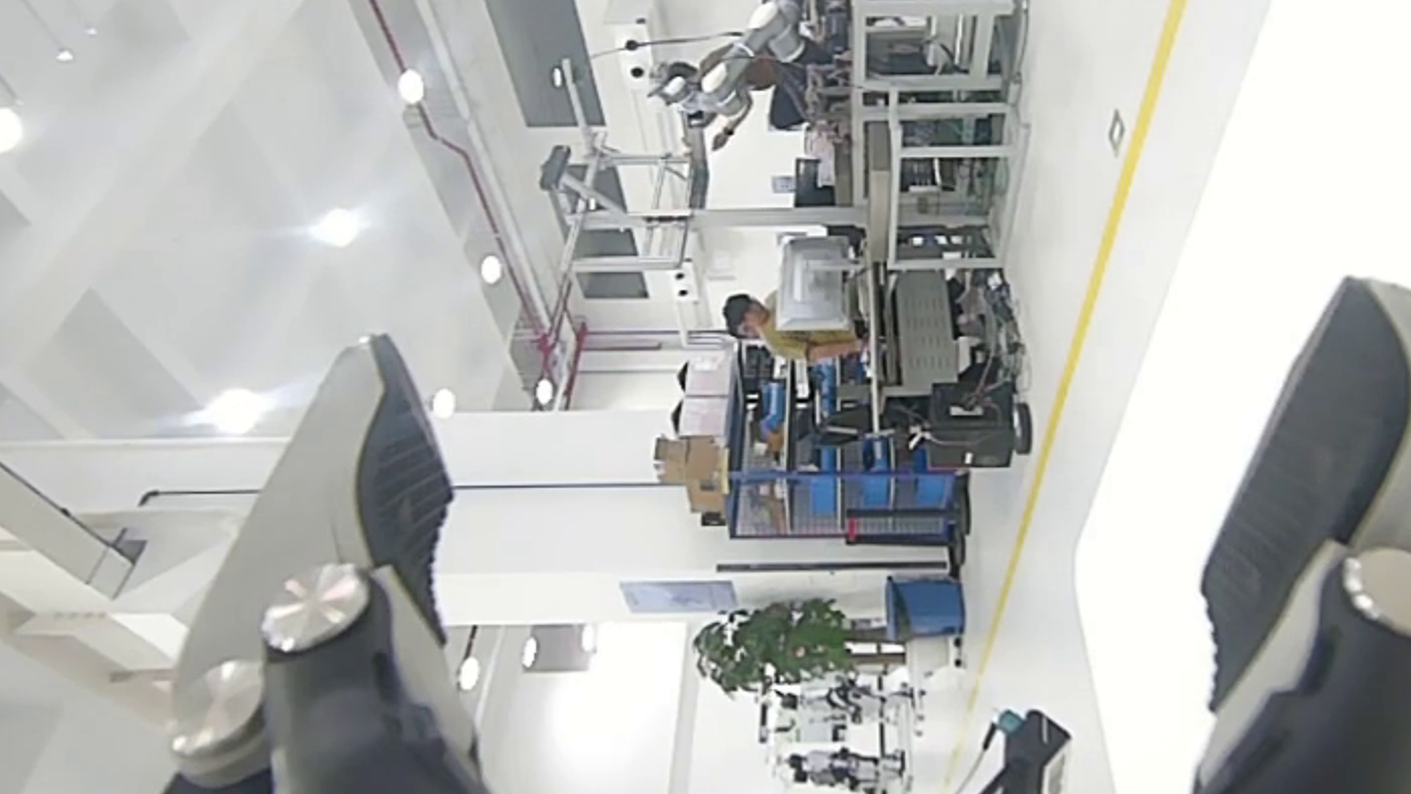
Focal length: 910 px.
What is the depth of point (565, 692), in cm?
719.8
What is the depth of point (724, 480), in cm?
553.0
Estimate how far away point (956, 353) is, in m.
4.759
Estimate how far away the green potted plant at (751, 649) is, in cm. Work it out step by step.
True size ~ 109.3 cm
Opposite edges: (697, 660), (848, 632)
Apparent size = sqrt((848 - 697)**2 + (660 - 632)**2) = 154 px
Depth = focal length * true size / apparent size = 910 * 109.3 / 154 = 645.9 cm
